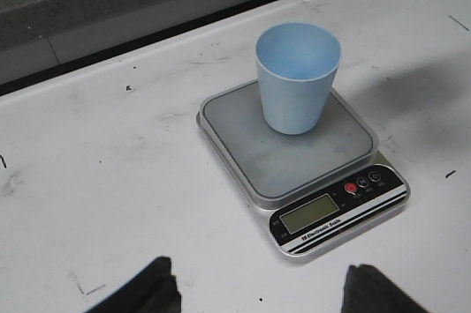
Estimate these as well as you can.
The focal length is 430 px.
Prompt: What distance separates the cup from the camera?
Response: Approximately 412 mm.

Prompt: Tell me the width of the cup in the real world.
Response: My estimate is 65 mm.

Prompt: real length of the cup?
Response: It's 101 mm long.

